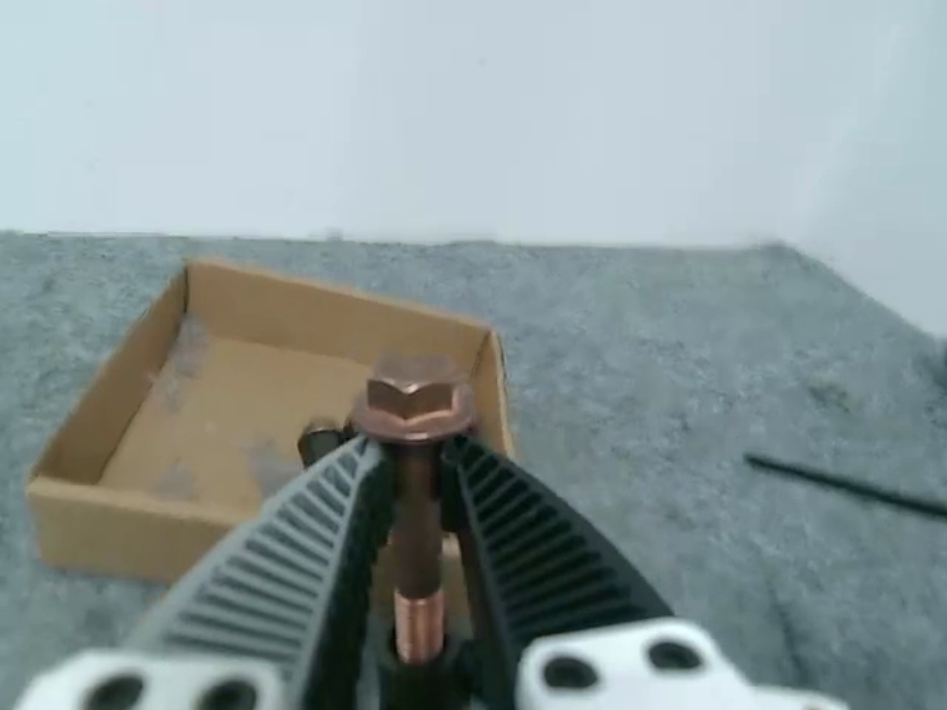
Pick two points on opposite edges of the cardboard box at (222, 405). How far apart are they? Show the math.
Actual span: about 19.8 cm
Endpoints: (32, 476), (458, 318)
Apparent span = sqrt((458 - 32)^2 + (476 - 318)^2) = 454 px
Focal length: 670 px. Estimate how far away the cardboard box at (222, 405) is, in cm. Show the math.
Distance from the camera = focal length * actual span / apparent span = 670 * 19.8 / 454 = 29.2 cm
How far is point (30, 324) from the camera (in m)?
0.317
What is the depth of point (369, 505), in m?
0.107
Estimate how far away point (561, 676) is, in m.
0.072
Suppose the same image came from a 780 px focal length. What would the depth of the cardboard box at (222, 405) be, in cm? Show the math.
Distance from the camera = focal length * actual span / apparent span = 780 * 19.8 / 454 = 34.0 cm
